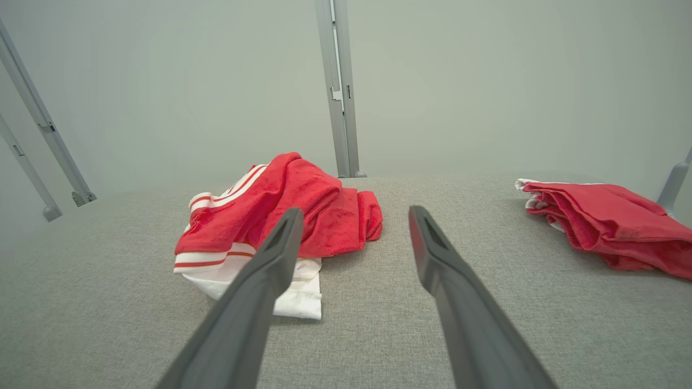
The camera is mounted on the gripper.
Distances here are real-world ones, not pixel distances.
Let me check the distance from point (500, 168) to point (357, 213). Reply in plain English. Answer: Measured point to point, point (500, 168) and point (357, 213) are 66.6 centimetres apart.
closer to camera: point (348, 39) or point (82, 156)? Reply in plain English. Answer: Of point (82, 156) and point (348, 39), the one nearer the lens is point (348, 39).
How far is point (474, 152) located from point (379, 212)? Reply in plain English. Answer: A string stretched from point (474, 152) to point (379, 212) would measure 58.2 centimetres.
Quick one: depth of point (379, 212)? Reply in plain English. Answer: The distance from the camera to point (379, 212) comes out to 32.9 centimetres.
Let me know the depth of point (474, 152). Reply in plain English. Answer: Measured from the camera, point (474, 152) is 78.1 centimetres away.
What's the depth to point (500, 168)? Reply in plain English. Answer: From where the picture was taken, point (500, 168) is about 79.2 centimetres away.
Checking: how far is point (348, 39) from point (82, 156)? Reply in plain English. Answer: The distance of point (348, 39) from point (82, 156) is about 103.1 centimetres.
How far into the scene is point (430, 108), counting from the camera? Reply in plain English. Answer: Looking through the camera, point (430, 108) is about 74.1 centimetres away.
